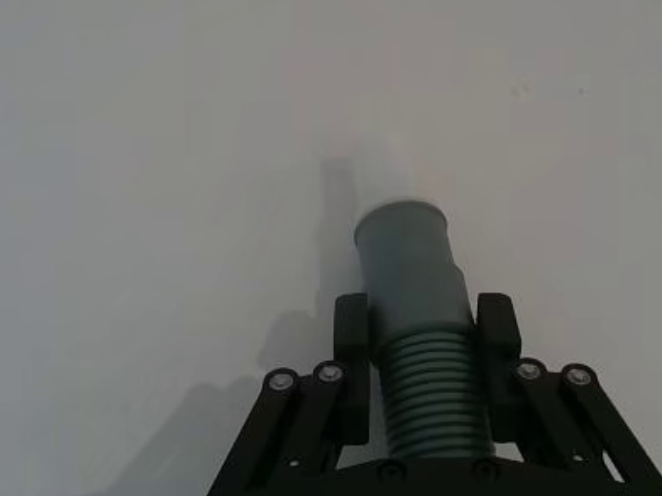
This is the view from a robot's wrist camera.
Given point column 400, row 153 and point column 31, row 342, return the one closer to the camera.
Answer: point column 31, row 342
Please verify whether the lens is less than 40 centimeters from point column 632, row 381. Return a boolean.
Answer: true
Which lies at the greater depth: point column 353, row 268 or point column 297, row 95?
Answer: point column 297, row 95
